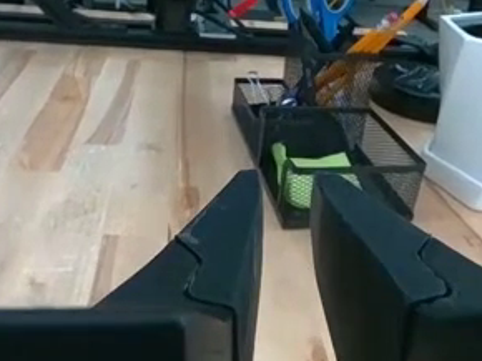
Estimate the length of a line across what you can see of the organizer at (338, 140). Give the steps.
Actual size ≈ 13.4 cm
Edge pixels: (251, 153), (414, 153)
Size in pixels = 414 - 251 = 163 px
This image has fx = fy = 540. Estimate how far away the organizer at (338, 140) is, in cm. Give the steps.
Depth = focal length * actual size / size in pixels = 540 * 13.4 / 163 = 44.4 cm
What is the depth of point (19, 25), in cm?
71.8
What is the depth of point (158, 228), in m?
0.38
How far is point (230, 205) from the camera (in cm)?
8.7
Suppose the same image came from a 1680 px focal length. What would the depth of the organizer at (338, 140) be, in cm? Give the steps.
Depth = focal length * actual size / size in pixels = 1680 * 13.4 / 163 = 138.1 cm
